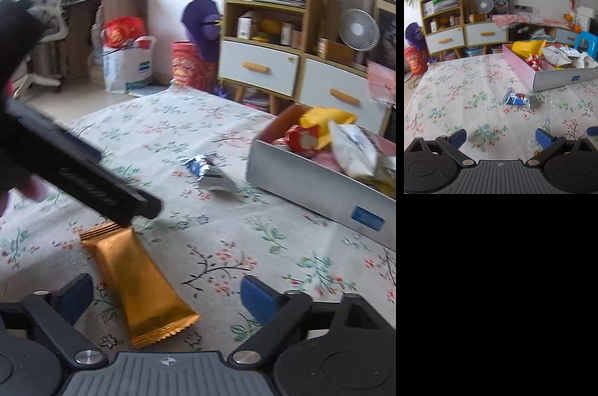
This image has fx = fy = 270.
Q: Is point [358, 168] in front of the gold snack bar at [137, 286], as seen from the camera?
A: No.
Q: hey which is further back, point [316, 297] or point [86, 22]
Reply in plain English.
A: Given point [316, 297] and point [86, 22], the farther one from the lens is point [86, 22].
Q: Quick one: depth of point [269, 147] in cm? Reply in plain English.
A: The distance between the camera and point [269, 147] comes out to 23.3cm.
Q: does point [191, 291] sit closer to the lens than point [194, 343] does
A: No.
